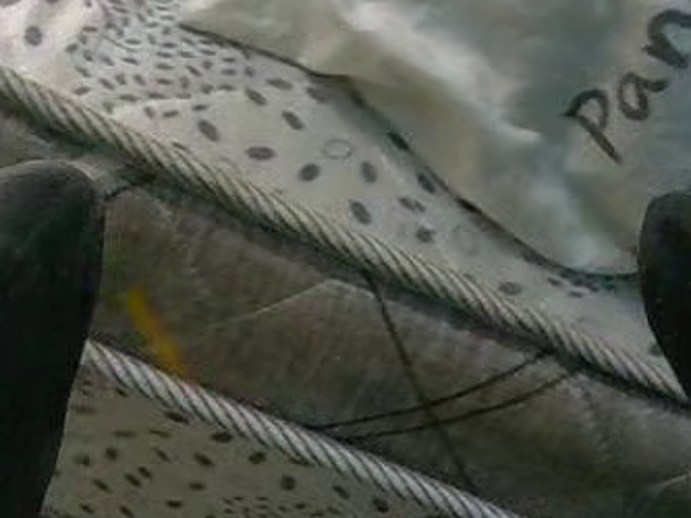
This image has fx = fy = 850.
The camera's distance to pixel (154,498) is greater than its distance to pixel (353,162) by 2.3 inches.
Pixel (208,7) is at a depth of 11.2 inches.
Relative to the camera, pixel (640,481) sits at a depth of 11.1 inches.
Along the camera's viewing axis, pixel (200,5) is 11.2 inches out.
